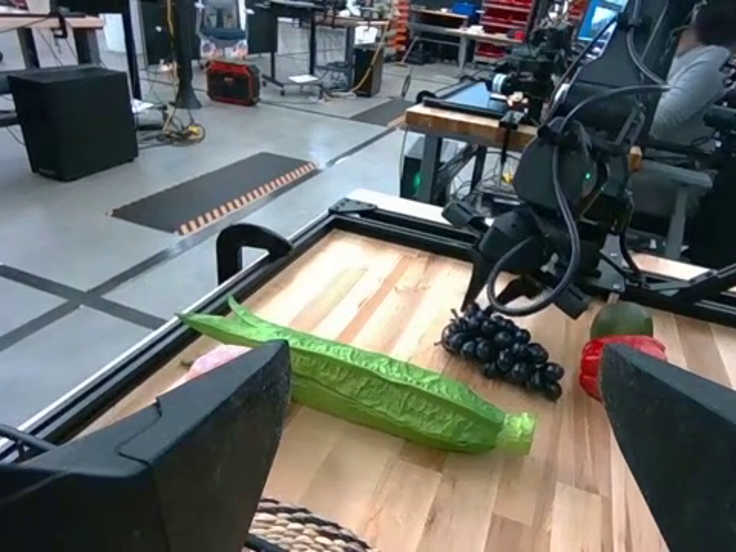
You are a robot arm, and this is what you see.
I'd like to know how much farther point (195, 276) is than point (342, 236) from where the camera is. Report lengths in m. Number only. 1.46
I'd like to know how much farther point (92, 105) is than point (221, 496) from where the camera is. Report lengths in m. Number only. 2.92
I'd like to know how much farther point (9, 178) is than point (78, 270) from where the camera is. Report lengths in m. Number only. 0.78
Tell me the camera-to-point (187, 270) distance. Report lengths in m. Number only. 2.25
